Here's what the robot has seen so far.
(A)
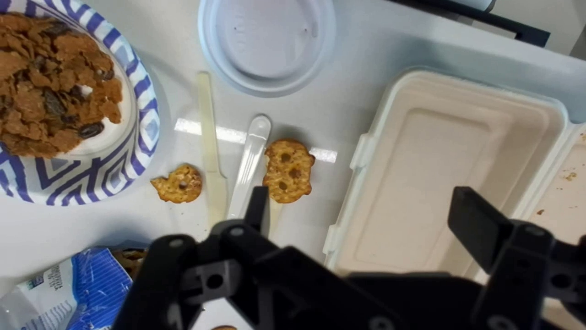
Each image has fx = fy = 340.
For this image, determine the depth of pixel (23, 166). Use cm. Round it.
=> About 25 centimetres
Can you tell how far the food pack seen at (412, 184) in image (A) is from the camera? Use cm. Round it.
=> About 30 centimetres
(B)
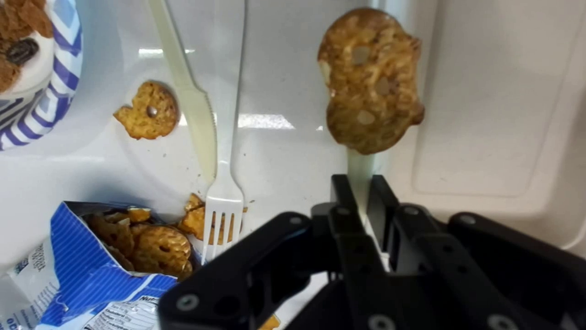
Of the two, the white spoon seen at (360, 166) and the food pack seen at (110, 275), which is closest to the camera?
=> The white spoon
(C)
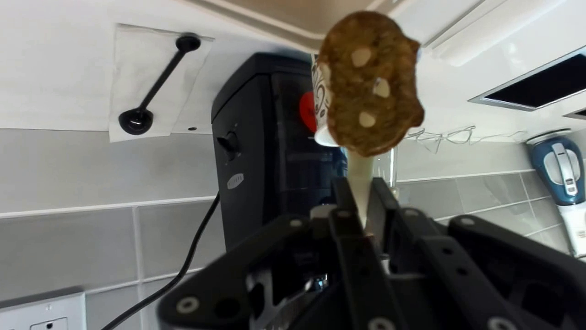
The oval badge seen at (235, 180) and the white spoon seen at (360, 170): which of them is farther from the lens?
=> The oval badge
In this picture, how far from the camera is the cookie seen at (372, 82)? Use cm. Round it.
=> About 13 centimetres
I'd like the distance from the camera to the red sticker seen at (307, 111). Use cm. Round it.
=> About 34 centimetres
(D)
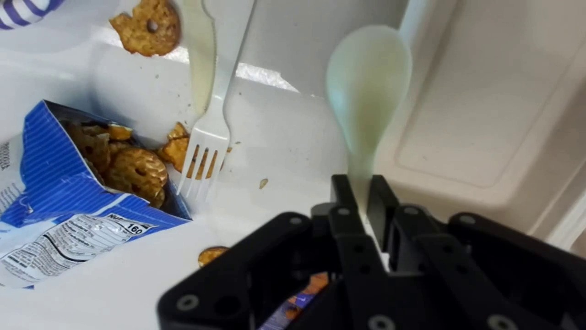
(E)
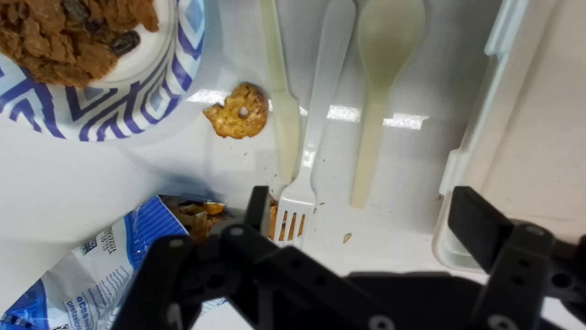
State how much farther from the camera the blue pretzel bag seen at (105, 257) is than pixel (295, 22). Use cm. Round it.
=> About 6 centimetres
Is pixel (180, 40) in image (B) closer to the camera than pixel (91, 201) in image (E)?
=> Yes
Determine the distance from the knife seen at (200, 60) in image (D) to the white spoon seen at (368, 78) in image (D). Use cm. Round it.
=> About 12 centimetres
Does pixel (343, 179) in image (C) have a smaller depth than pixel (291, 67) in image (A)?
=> Yes
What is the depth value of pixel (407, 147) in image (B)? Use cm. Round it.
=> About 22 centimetres
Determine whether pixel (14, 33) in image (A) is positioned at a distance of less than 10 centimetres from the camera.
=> No
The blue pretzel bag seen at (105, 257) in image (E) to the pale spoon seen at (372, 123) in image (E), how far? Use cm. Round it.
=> About 22 centimetres
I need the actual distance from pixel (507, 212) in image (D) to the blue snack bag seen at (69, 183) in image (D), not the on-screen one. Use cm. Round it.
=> About 29 centimetres
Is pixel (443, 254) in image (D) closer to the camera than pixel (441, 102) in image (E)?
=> Yes
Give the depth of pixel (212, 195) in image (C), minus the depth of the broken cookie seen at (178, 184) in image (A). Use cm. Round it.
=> 24 centimetres
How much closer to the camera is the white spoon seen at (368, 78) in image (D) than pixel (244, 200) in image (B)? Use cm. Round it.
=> 9 centimetres
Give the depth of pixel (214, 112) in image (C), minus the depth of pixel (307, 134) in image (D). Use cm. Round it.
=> 19 centimetres
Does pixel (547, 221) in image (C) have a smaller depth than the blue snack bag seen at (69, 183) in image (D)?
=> No
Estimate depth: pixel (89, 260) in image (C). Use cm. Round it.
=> About 42 centimetres
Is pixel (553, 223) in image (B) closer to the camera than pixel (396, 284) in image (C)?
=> No
